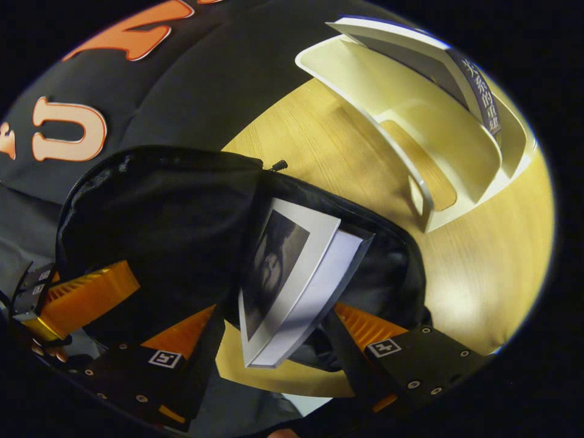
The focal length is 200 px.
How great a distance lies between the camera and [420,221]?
21.8 cm

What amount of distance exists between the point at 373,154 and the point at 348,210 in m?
0.125

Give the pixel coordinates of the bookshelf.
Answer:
(417,131)

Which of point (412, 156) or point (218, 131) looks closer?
point (412, 156)

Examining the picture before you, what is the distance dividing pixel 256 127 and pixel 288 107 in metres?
0.110

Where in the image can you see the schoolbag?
(156, 206)

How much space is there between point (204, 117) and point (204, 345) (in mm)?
531

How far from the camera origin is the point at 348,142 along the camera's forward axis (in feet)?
1.018

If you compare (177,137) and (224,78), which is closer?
(224,78)

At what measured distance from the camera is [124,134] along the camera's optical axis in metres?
0.314

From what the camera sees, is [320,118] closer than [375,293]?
No

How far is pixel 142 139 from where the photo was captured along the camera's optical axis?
0.366 meters

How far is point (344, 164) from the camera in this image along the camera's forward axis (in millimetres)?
307

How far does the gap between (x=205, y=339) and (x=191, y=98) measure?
50.6 cm

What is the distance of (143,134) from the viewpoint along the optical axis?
0.354 m

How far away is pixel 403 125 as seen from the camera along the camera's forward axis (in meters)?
0.243

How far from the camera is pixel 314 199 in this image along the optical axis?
0.261m

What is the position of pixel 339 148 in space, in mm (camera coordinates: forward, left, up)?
(318, -88, 140)

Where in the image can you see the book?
[297, 274]

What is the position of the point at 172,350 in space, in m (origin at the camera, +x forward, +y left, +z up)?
(0.062, 0.056, -0.076)
